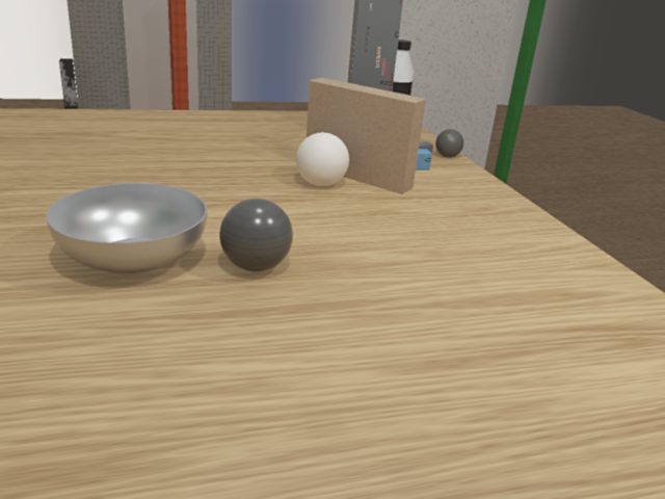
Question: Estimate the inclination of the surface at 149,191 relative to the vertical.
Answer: 6 deg.

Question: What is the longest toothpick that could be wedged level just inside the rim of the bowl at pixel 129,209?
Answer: 13.2 centimetres.

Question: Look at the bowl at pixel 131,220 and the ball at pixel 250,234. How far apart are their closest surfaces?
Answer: 1.3 centimetres.

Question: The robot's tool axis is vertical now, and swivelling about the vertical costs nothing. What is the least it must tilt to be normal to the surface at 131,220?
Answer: 41 deg.

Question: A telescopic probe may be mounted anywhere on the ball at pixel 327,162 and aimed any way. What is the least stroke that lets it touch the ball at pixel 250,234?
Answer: 17.3 centimetres.

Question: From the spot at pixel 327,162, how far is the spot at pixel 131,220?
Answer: 24.6 centimetres.

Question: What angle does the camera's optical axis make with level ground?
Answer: 26 deg.

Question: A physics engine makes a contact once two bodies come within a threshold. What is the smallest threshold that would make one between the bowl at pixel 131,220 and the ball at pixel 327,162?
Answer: 18.7 centimetres.

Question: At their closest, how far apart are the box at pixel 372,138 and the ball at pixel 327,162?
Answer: 1.3 centimetres.

